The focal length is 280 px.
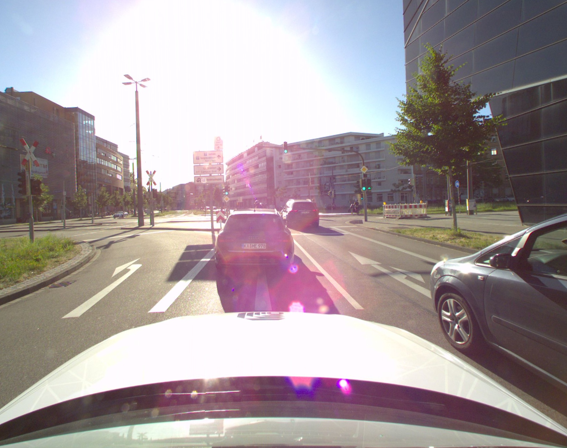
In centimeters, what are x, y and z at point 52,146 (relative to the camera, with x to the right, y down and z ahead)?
(-5303, -1736, 5883)

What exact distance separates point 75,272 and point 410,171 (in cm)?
8373

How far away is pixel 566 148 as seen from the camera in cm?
1194

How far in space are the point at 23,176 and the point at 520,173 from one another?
235 feet

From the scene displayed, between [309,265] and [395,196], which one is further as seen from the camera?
[395,196]

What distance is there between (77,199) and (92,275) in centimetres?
6203

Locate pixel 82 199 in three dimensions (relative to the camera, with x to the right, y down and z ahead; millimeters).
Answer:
(-41829, -4925, 54589)

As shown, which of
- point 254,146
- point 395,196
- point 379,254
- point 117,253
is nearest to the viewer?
point 379,254

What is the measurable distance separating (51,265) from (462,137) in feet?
45.1

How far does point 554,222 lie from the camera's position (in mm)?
2313

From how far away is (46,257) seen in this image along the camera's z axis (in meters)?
8.01

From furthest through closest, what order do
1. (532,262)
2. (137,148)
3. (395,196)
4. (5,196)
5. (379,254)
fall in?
(395,196) > (5,196) > (137,148) > (379,254) > (532,262)

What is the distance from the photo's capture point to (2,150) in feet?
147

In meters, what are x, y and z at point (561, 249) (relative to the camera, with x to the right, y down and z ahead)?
(2.57, 0.22, 2.95)

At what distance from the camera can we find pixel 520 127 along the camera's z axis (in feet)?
44.6

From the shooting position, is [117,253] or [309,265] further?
[117,253]

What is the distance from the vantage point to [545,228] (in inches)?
94.8

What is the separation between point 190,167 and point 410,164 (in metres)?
12.6

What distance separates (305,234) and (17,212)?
204ft

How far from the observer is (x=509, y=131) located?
14.2 meters

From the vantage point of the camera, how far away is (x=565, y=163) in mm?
12052

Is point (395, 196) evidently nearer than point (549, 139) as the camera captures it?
No

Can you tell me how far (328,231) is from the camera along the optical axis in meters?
15.8
